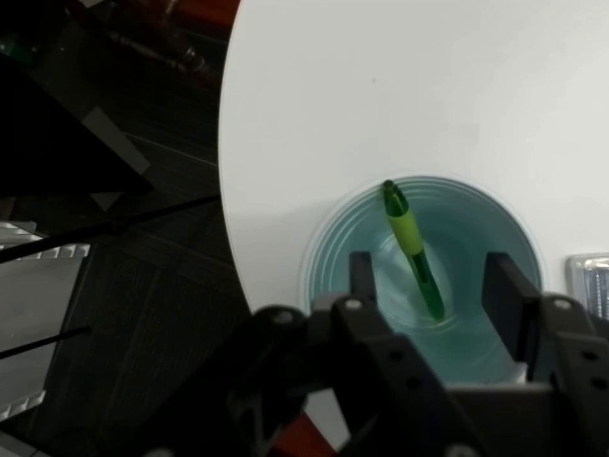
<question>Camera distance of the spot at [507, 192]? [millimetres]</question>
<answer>The spot at [507, 192] appears at a camera distance of 277 millimetres.</answer>
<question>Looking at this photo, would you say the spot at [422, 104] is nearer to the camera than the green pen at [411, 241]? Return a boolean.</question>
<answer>false</answer>
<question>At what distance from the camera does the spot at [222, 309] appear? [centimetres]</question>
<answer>From the lens, the spot at [222, 309] is about 107.4 centimetres away.</answer>
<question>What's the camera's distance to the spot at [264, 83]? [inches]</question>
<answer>The spot at [264, 83] has a depth from the camera of 12.6 inches.</answer>
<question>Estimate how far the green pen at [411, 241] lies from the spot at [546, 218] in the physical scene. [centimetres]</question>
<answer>The Euclidean distance from the spot at [546, 218] to the green pen at [411, 241] measures 12.2 centimetres.</answer>
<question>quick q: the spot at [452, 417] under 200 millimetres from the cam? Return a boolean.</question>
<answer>true</answer>
